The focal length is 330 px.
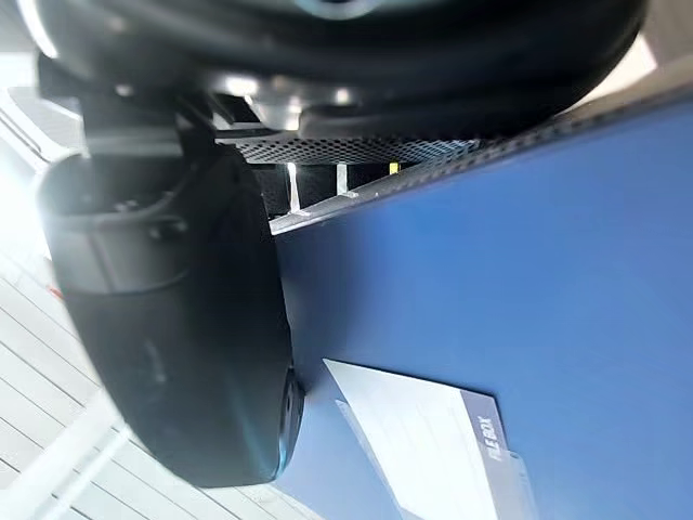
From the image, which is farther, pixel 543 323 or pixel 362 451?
pixel 362 451

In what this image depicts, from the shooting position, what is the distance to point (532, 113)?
0.052 metres

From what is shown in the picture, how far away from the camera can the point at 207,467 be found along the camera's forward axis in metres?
0.065

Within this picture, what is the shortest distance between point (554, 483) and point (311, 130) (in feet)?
0.325

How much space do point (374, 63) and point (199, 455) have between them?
0.240 ft

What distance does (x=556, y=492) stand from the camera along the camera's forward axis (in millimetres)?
82

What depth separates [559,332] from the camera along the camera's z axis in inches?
2.37

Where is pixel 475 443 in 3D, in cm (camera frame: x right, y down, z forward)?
(3.3, 4.8, 8.7)

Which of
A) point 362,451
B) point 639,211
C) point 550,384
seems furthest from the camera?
point 362,451

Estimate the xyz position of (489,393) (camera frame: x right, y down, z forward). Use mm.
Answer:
(32, 30, 76)

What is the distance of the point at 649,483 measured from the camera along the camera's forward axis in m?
0.066

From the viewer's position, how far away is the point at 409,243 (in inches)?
2.62

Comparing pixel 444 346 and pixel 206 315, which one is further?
pixel 444 346

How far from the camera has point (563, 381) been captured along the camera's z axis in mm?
65

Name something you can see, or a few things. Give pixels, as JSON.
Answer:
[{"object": "folder", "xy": [509, 294]}]

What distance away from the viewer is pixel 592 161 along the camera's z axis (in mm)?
45

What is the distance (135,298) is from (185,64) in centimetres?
3.3

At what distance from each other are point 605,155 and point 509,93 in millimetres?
16
